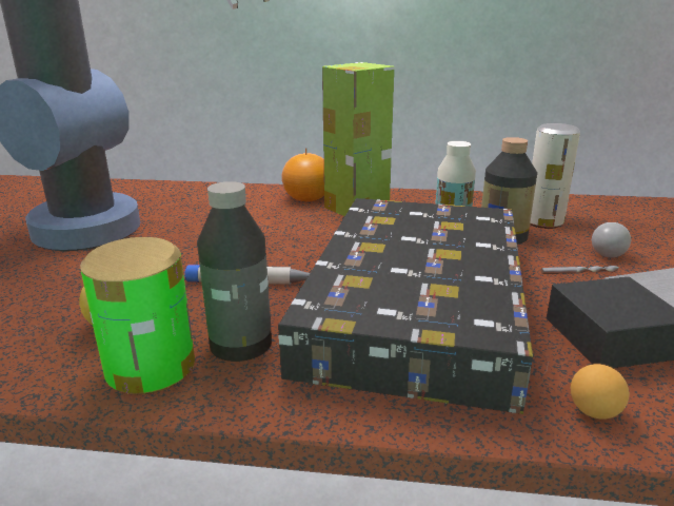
depth from camera for the spot at pixel [137, 458]
Use mm. No need to be exact. Digits only.
1457

Where along the depth axis is the bottle seen at [456, 176], counting from the camera? Use mm. No need to be exact. Digits only.
723

distance from camera to the spot at pixel [86, 484]? Use mm. No need to be exact. Digits only.
1379

Judging from the image, how far is the spot at pixel [521, 322] from the bottle seen at [456, 176]? Use mm. No need to be exact. Digits only.
320

Along the viewing direction, how far away is the spot at pixel [469, 173]? Use mm. No need to be exact. Digits only.
725

please estimate depth for the box seen at [613, 322]
Use mm. No need to be exact. Digits only.
470

Work out how far the can seen at [139, 313] is from the camera's viewpoint. Use mm. No need to be exact. Digits only.
415

